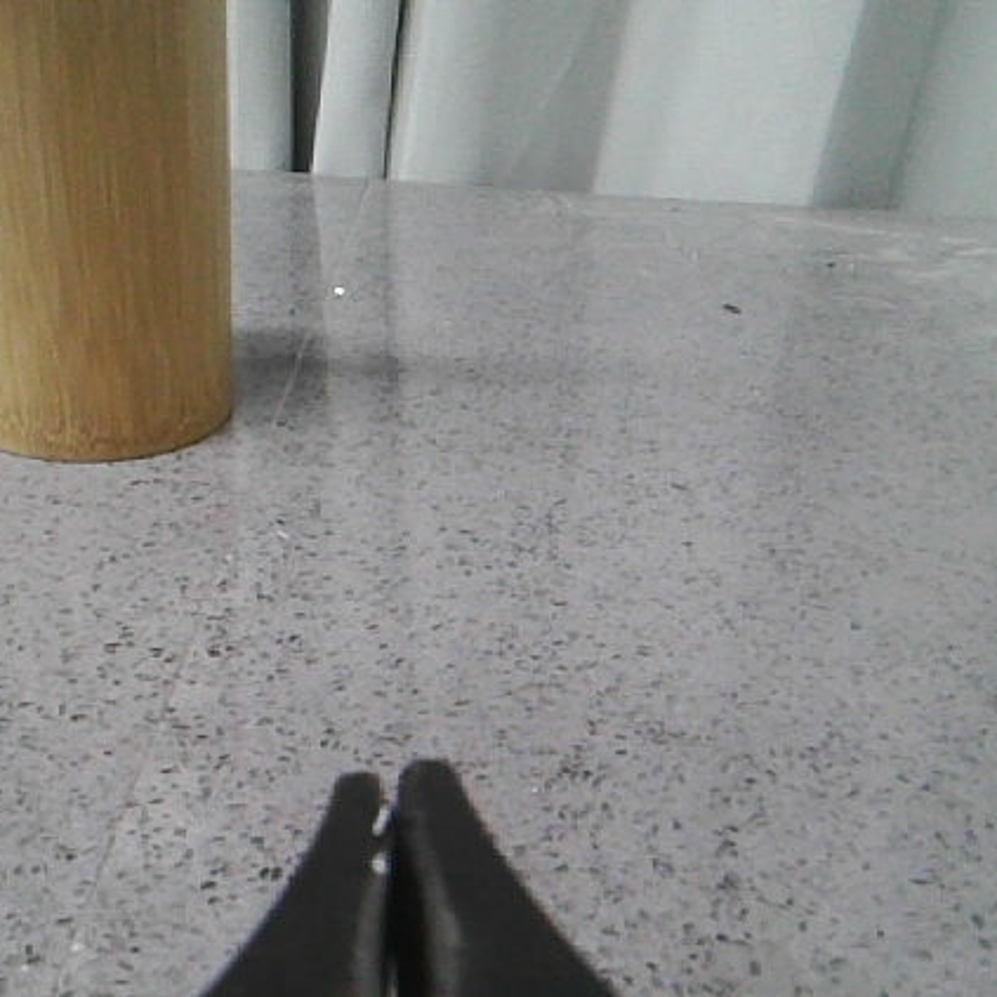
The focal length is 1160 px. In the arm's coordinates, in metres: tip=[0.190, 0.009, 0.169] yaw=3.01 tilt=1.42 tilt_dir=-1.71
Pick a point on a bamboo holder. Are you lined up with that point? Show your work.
Bamboo holder: at (74, 225)
Spot straight below the gripper: below the image
Offset right in the image ≈ -0.082 m
Offset up in the image ≈ 0.208 m
Image right, in the arm's axes = (cos(yaw), sin(yaw)) = (cos(3.01), sin(3.01)) = (-0.991, 0.131)
Image up, in the arm's axes = (-sin(yaw), cos(yaw)) = (-0.131, -0.991)
Move = offset right * image right + offset up * image up = -0.082 * (-0.991, 0.131) + 0.208 * (-0.131, -0.991) = (0.054, -0.217) m
New position = tip + move = (0.190, 0.009) + (0.054, -0.217) = (0.244, -0.208) m
Distance to move = sqrt(0.054^2 + (-0.217)^2) = 0.224 m
Lined up (within 0.02 m)? 0.224 >= 0.02, so no
